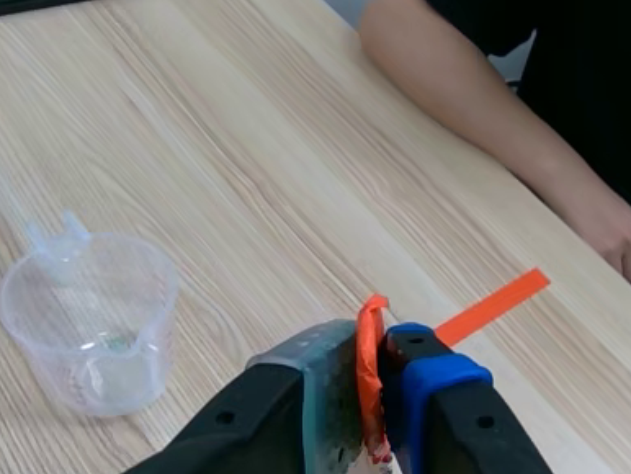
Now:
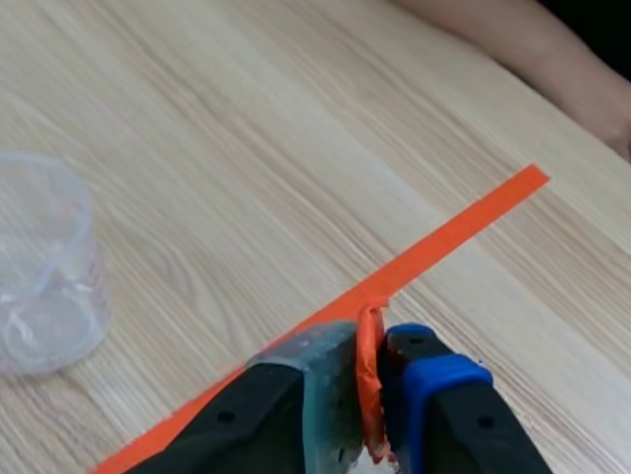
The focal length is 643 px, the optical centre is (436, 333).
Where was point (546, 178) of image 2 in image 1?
[547, 282]
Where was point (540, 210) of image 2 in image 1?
[540, 309]
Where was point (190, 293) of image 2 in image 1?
[238, 357]
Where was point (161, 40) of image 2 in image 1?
[227, 131]
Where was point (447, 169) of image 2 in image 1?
[463, 266]
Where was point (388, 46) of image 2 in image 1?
[420, 153]
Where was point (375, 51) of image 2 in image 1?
[409, 156]
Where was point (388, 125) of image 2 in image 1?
[416, 223]
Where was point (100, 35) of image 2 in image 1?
[176, 122]
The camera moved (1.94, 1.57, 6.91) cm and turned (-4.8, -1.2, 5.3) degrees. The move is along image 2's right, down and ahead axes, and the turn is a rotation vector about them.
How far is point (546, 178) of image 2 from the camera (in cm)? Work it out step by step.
In image 1: (547, 282)
Lens distortion: small
Without the rotation = (547, 282) rotated by (4.8, 1.2, -5.3) degrees = (554, 216)
Disparity in y = 216 - 178 = 38 px
Pixels from centre = 216 - 333 = -117 px
Depth = (focal length * move down - pixels from centre * move ahead) / disparity = (643 * 1.57 - (-117) * 6.91) / 38 = (1009.51 - (-808.47)) / 38 = 1817.98 / 38 = 47.8 cm
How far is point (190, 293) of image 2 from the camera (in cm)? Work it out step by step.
In image 1: (238, 357)
Lens distortion: small
Without the rotation = (238, 357) rotated by (4.8, 1.2, -5.3) degrees = (253, 321)
Disparity in x = 253 - 190 = 63 px
Pixels from centre = 253 - 436 = -183 px
Depth = (focal length * move right - pixels from centre * move ahead) / disparity = (643 * 1.94 - (-183) * 6.91) / 63 = (1247.42 - (-1264.53)) / 63 = 2511.95 / 63 = 39.9 cm
